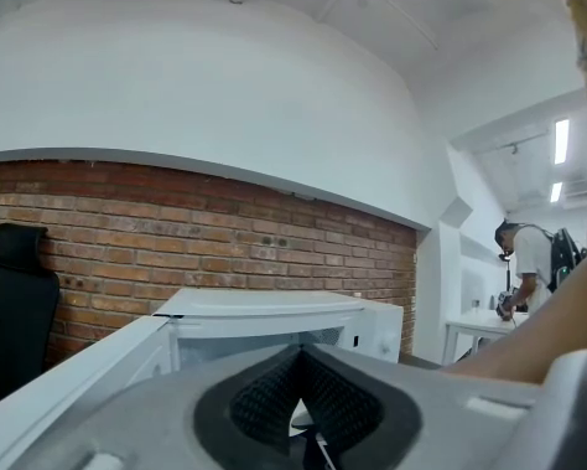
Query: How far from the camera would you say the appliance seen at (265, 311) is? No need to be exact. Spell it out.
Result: twenty-seven centimetres
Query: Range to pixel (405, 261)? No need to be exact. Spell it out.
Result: one hundred eighteen centimetres
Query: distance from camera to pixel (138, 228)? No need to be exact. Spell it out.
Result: sixty centimetres
